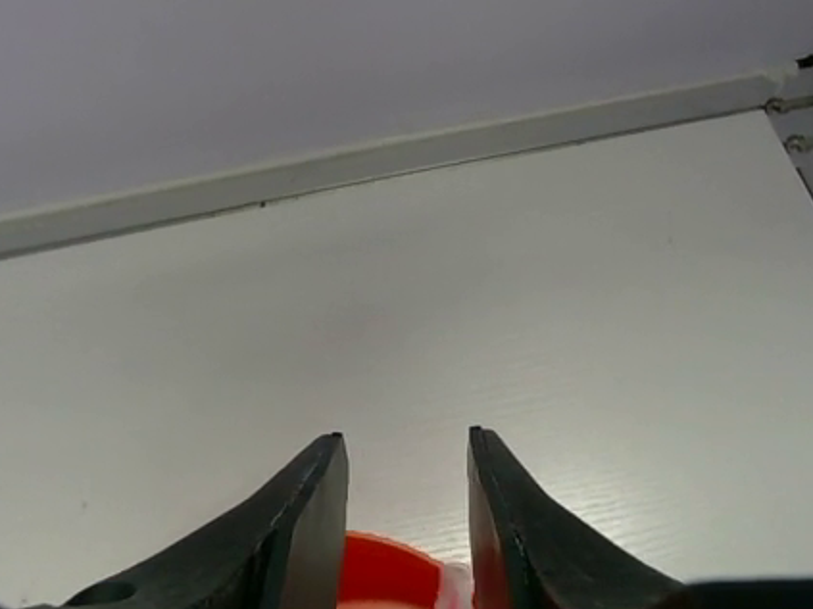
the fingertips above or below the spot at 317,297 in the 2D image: below
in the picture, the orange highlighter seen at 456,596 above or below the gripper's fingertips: below
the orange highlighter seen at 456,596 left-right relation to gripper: right
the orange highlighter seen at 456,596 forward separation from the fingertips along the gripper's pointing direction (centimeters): 1.0
